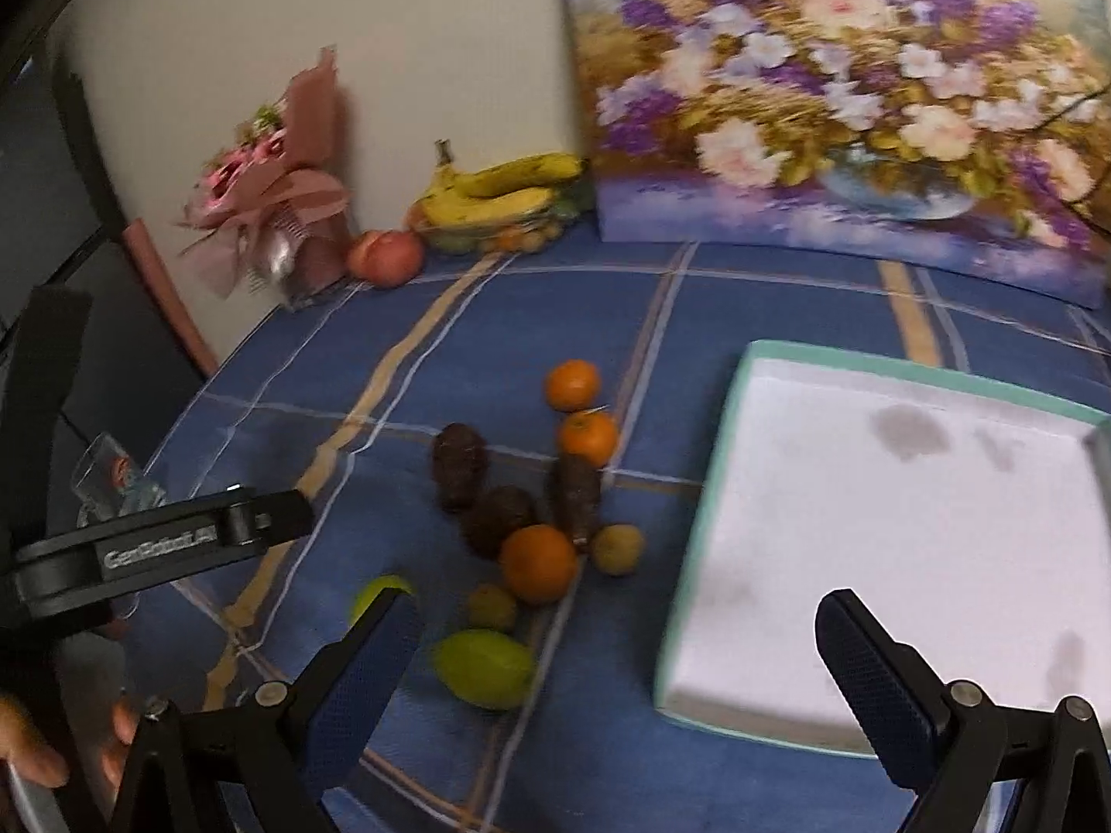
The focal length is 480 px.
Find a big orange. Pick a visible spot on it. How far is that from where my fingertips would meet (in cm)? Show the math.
Where the fingertips would meet: at (616, 587), depth ≈ 12.9 cm
Big orange: at (536, 555), depth ≈ 21.8 cm
Ahead = object depth − fingertip depth = 21.8 − 12.9 = 8.9 cm
Right of the fingertips ≈ -3.7 cm
Down from the fingertips ≈ 1.0 cm
Distance = √(ahead² + right² + down²) = √(8.9² + (-3.7)² + 1.0²) = 9.7 cm
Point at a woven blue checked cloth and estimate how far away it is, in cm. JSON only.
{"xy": [570, 810], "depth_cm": 16.3}
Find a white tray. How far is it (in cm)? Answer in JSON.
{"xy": [978, 510], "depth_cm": 21.1}
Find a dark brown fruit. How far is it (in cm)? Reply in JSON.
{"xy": [505, 510], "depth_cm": 24.3}
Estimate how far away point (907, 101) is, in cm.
27.1
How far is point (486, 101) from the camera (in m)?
0.441
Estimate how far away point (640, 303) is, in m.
0.376
